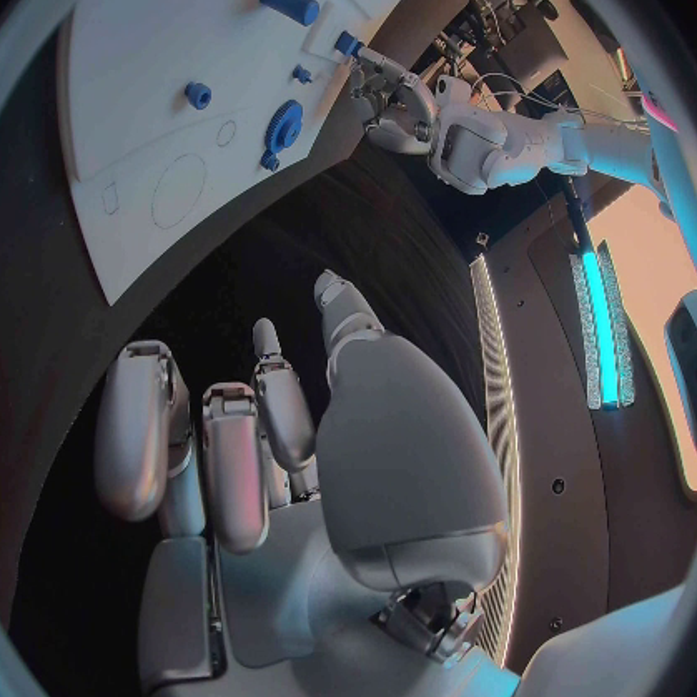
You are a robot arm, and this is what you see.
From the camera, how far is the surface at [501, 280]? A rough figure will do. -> 241 centimeters
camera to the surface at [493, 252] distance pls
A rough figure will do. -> 270 centimeters
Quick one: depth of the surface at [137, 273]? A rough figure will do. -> 15 centimeters
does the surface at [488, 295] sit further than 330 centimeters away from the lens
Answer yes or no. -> No
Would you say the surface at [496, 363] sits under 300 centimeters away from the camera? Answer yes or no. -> Yes
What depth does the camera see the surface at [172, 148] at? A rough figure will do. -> 11 centimeters
